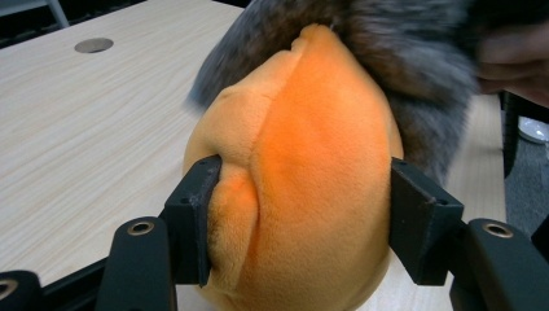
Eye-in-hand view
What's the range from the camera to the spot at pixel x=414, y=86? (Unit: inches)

Approx. 4.5in

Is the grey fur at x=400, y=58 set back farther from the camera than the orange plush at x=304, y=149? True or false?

True

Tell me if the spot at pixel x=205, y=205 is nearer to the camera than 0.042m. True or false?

False

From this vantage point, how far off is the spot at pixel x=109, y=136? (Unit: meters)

Approx. 0.267m

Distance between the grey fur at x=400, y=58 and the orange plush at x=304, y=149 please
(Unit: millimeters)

Approx. 64mm

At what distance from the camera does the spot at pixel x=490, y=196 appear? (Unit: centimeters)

Approx. 24.1cm

